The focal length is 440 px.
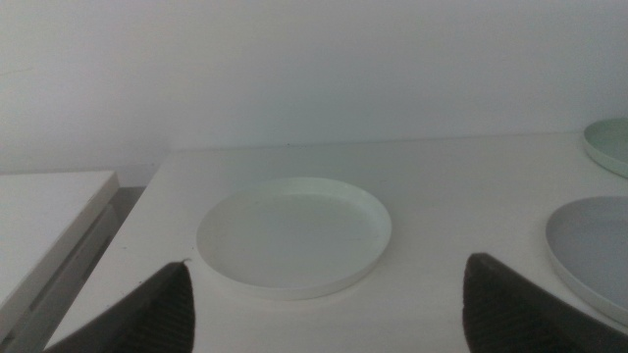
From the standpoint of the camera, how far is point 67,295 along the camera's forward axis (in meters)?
0.463

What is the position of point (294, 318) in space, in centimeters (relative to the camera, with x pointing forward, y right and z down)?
(34.0, -1.8, 10.7)

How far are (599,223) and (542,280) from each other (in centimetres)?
11.6

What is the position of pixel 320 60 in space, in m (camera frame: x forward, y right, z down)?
(0.572, 0.002, -0.153)

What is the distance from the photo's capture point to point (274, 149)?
2.032ft

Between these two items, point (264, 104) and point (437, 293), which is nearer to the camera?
point (437, 293)

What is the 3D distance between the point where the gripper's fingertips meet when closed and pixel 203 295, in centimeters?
27.5

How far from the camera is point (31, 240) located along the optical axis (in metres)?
0.446

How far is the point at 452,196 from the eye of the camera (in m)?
0.488

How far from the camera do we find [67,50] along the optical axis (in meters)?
0.559

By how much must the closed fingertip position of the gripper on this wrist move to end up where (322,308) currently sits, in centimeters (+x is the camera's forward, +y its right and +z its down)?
(22.8, -0.1, 7.3)

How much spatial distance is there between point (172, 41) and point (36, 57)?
0.571ft

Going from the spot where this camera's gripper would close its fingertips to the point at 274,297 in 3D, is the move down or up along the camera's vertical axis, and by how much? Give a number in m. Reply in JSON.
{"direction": "down", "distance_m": 0.065}

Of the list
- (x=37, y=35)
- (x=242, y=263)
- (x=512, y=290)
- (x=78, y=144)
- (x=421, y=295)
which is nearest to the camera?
(x=512, y=290)

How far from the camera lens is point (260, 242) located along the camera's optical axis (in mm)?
425

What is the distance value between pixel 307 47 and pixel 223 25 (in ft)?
0.351

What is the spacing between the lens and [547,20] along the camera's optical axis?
1.820 feet

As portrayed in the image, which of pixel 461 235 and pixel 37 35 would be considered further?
pixel 37 35

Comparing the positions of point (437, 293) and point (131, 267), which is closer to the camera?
point (437, 293)

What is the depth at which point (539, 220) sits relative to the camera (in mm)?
439

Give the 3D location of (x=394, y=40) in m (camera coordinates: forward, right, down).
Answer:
(0.562, 0.096, -0.175)

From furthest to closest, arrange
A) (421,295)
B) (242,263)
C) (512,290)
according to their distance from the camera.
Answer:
(242,263)
(421,295)
(512,290)

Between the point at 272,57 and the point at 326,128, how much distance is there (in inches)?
4.78

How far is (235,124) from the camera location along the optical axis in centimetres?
61.2

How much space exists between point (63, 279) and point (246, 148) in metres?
0.275

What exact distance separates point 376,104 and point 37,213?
428mm

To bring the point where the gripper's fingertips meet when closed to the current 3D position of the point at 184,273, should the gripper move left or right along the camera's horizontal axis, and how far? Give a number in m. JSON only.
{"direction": "left", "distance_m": 0.037}
